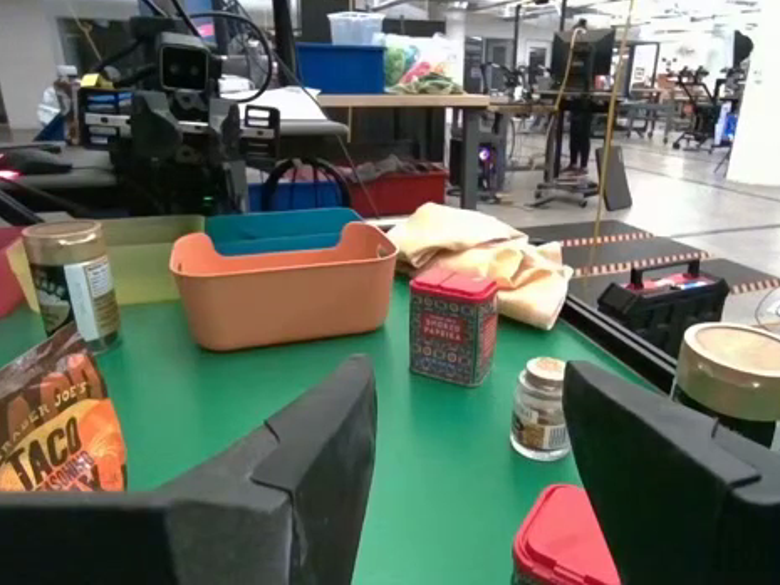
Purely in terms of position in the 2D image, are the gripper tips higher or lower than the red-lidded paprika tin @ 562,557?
In the 2D image, the gripper tips appear higher than the red-lidded paprika tin @ 562,557.
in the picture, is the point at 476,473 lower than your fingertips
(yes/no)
Yes.
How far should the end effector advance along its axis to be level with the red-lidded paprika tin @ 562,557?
About 6.9 cm along the axis.
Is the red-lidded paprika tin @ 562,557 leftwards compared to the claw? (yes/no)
no
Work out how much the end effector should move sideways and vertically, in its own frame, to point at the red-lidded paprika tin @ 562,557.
It's 4.5 cm right and 12.3 cm down in the gripper's frame.
